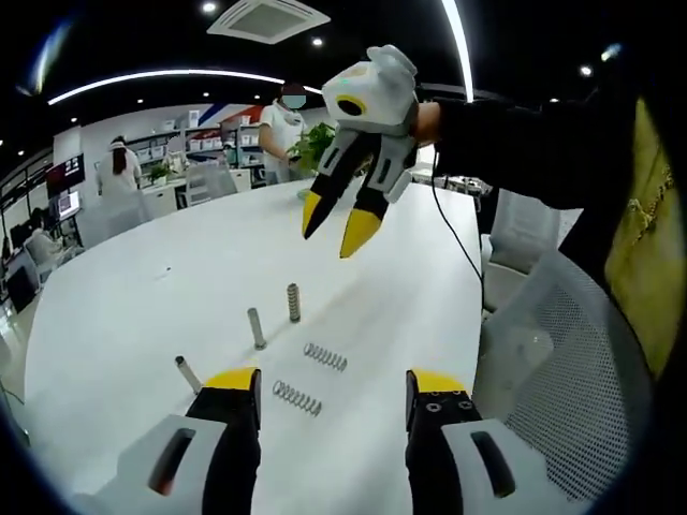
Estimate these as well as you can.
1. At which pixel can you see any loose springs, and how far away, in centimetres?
(297,398), 20.3 centimeters
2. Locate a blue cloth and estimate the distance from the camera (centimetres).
This photo doesn't show any blue cloth.
